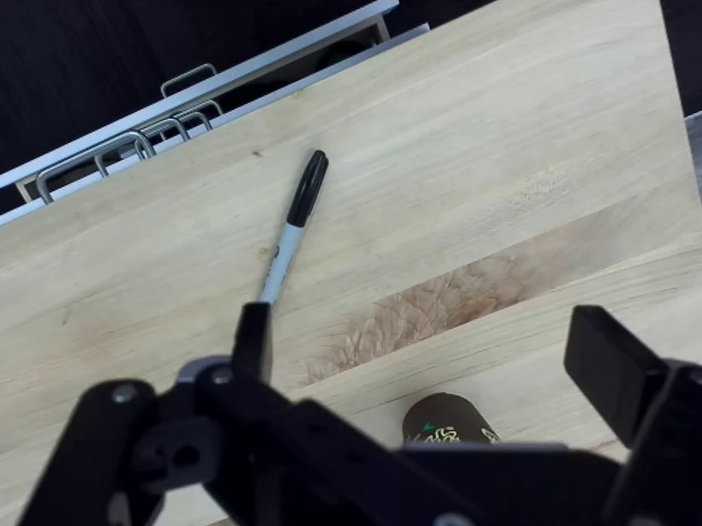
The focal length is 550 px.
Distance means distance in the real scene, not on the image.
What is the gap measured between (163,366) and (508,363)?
0.833ft

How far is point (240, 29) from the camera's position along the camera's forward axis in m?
1.118

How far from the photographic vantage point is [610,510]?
0.075 metres

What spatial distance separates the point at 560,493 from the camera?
0.088 metres

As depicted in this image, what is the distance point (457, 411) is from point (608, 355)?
0.262m

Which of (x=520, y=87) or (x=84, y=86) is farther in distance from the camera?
(x=84, y=86)

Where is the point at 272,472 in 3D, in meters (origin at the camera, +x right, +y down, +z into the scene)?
(-0.013, 0.035, 0.092)

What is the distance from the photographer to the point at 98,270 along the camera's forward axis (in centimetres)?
36.9

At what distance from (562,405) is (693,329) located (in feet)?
0.354

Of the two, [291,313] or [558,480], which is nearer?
[558,480]

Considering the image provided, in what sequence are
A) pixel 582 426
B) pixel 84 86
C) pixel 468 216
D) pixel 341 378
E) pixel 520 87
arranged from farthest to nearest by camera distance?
pixel 84 86, pixel 582 426, pixel 341 378, pixel 468 216, pixel 520 87

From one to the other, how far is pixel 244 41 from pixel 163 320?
89.5cm

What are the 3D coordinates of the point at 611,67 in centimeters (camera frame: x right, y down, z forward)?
(16.2, -12.2, 35.6)

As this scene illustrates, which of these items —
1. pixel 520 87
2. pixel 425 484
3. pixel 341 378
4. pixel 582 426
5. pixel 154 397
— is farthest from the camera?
pixel 582 426

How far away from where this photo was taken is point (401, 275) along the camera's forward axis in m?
0.388

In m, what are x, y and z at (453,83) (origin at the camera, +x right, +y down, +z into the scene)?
(0.064, -0.112, 0.351)

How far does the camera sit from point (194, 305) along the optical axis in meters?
0.383

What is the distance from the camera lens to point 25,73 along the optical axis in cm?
111.2

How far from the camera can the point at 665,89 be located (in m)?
0.363

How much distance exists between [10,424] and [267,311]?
14.26 inches

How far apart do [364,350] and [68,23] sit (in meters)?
1.053

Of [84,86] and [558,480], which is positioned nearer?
[558,480]

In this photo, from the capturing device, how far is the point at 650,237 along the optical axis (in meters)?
0.394
